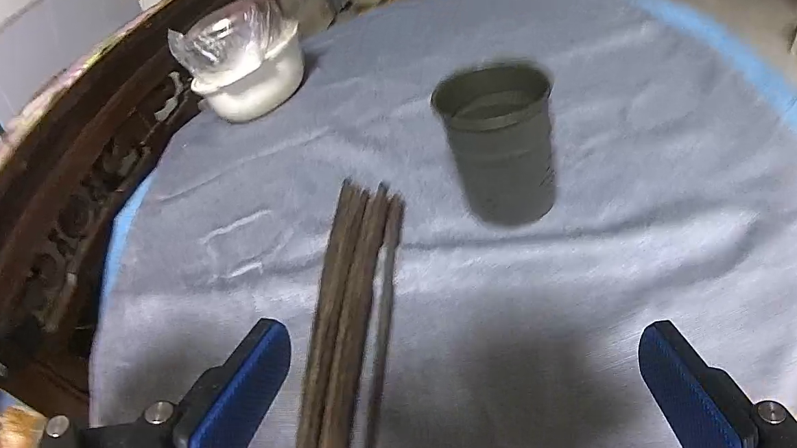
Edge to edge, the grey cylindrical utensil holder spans six centimetres.
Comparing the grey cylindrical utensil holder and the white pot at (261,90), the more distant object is the white pot.
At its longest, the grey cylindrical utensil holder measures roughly eleven centimetres.
